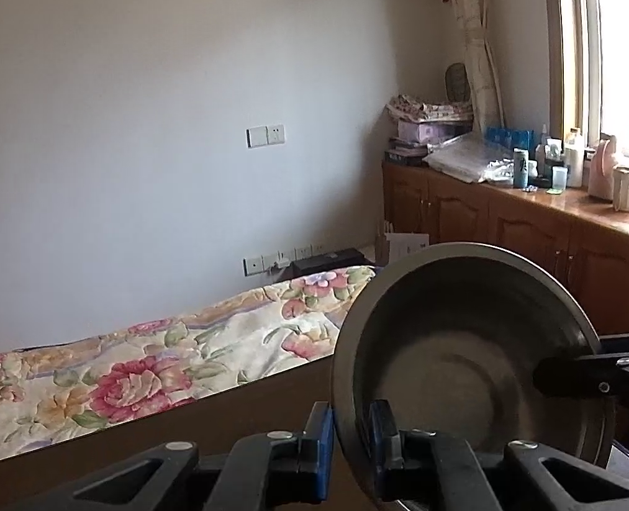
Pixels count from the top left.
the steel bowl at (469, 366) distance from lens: 0.2 metres
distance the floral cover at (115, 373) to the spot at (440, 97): 1.9 metres
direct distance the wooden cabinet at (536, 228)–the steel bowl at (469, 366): 1.4 metres
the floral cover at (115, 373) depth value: 1.1 metres
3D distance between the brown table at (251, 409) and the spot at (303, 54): 1.8 metres
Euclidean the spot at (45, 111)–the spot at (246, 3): 0.9 metres
